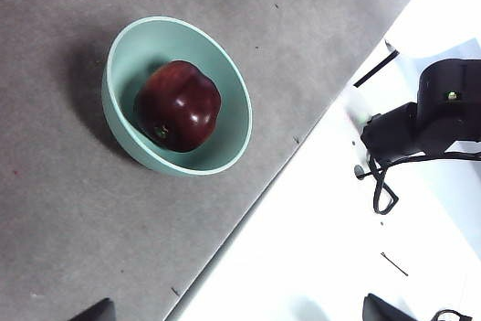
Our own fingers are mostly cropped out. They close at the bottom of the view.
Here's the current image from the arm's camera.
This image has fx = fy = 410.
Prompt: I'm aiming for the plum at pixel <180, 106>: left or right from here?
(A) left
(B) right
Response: A

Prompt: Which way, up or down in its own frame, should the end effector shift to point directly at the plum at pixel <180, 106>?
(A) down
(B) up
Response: B

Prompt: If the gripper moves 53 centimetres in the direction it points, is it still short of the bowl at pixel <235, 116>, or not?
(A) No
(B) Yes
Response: A

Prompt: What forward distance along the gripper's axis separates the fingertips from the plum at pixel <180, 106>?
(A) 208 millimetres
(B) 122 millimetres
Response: A

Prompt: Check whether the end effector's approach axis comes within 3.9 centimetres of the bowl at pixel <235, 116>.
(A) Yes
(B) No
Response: A

